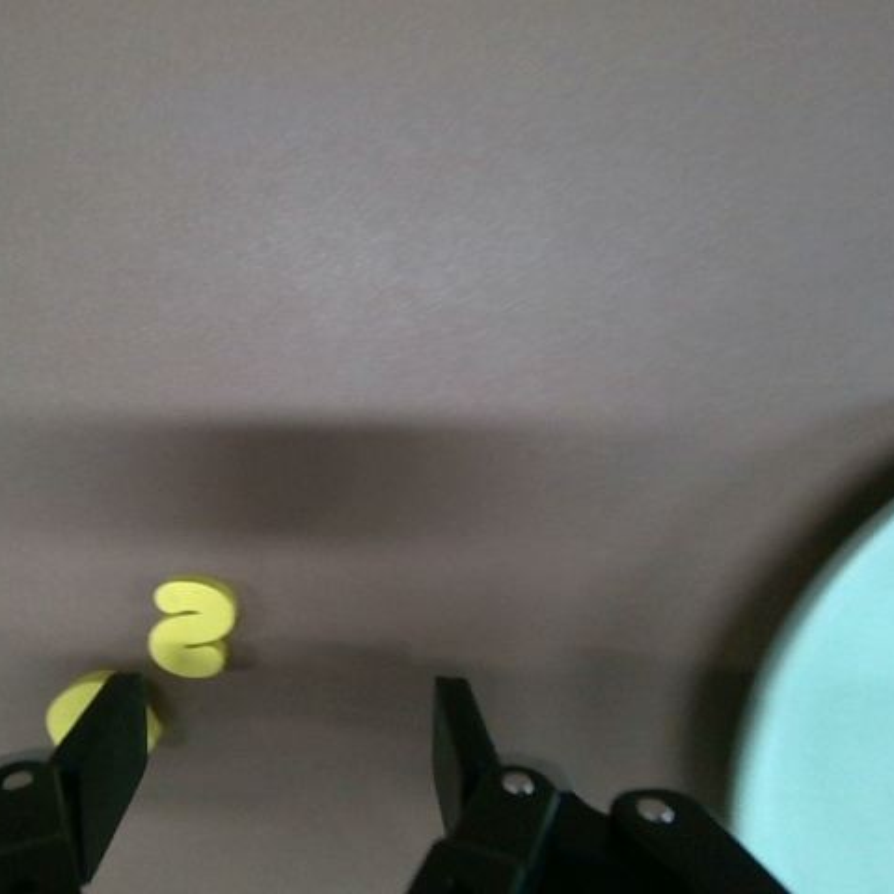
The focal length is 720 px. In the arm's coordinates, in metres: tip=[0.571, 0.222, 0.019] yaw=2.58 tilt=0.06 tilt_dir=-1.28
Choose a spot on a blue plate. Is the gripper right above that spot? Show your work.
Blue plate: pixel (831, 801)
Going straight down, the gripper lands at: (303, 670)
Offset right in the image ≈ 0.133 m
Offset up in the image ≈ -0.032 m
Image right, in the arm's axes = (cos(yaw), sin(yaw)) = (cos(2.58), sin(2.58)) = (-0.846, 0.533)
Image up, in the arm's axes = (-sin(yaw), cos(yaw)) = (-0.533, -0.846)
Move = offset right × image right + offset up × image up = 0.133 × (-0.846, 0.533) + (-0.032) × (-0.533, -0.846) = (-0.095, 0.098) m
Target = tip + move = (0.571, 0.222) + (-0.095, 0.098) = (0.476, 0.320) m
Length of the move = √((-0.095)² + 0.098²) = 0.136 m
Lined up (within 0.02 m)? 0.136 ≥ 0.02, so no
